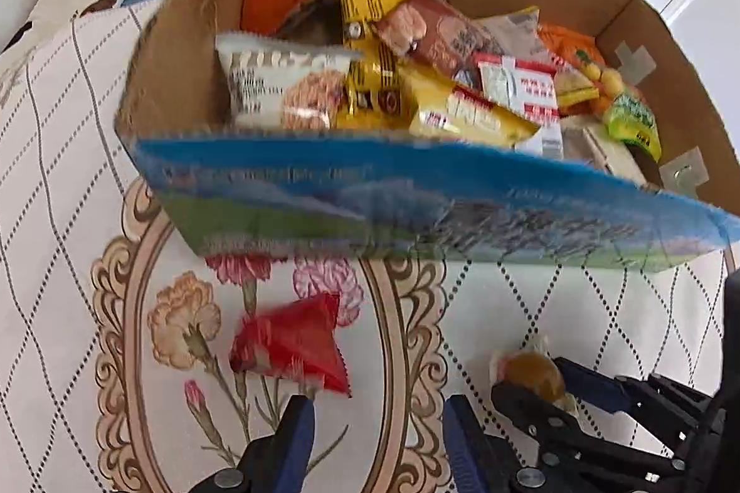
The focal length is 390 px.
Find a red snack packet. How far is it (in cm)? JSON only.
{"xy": [292, 345], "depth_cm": 19.0}
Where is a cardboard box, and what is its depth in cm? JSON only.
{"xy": [436, 204], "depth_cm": 13.7}
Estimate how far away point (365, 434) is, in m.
0.20
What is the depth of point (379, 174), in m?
0.11
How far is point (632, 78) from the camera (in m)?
0.24
